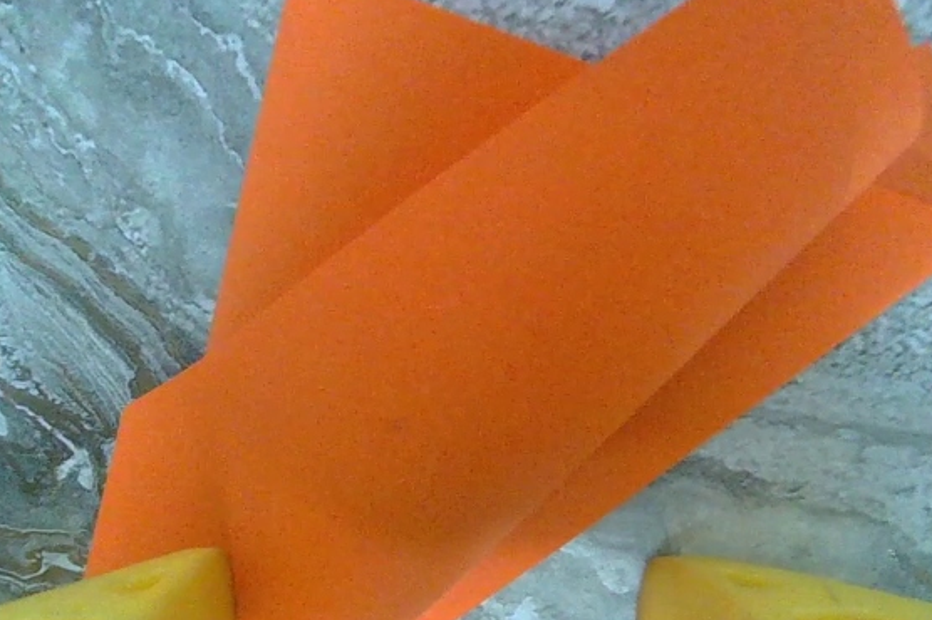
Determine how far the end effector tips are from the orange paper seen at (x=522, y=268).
approx. 0.048m
